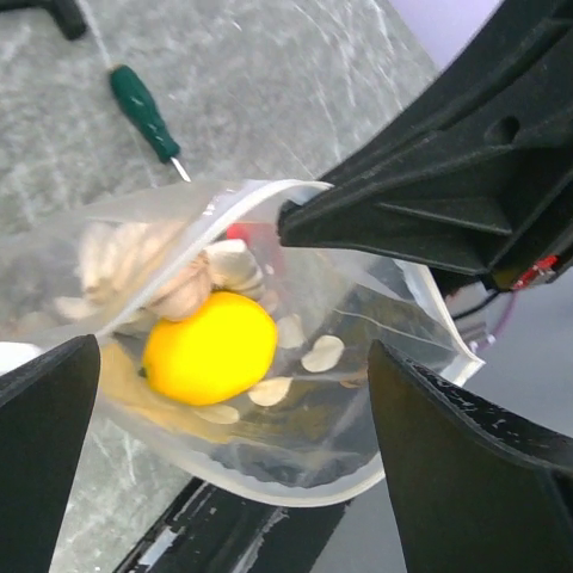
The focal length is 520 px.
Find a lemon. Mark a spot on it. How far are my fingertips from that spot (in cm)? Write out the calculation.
Where the fingertips would meet: at (233, 350), depth ≈ 14.9 cm
Lemon: at (208, 355), depth ≈ 28.8 cm
Forward = object depth - fingertip depth = 28.8 - 14.9 = 13.9 cm
Right of the fingertips ≈ -1.9 cm
Down from the fingertips ≈ 1.9 cm
Total distance = sqrt(forward^2 + right^2 + down^2) = sqrt(13.9^2 + (-1.9)^2 + 1.9^2) = 14.2 cm
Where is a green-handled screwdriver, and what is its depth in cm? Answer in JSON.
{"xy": [134, 98], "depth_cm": 42.8}
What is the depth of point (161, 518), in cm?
37.5
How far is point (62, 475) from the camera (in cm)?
12.0
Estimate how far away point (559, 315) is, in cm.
67.6
